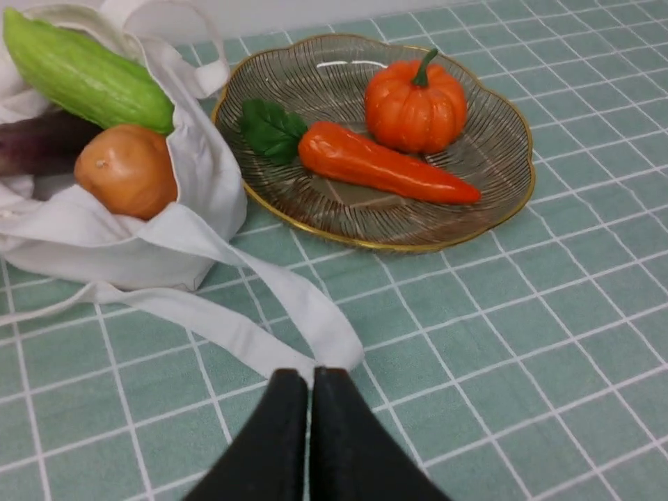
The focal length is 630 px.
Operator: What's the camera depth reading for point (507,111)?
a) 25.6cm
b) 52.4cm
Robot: b)
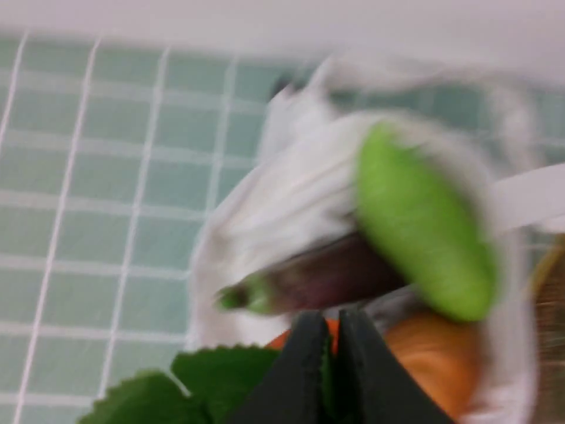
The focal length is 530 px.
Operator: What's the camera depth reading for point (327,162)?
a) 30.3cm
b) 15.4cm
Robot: a)
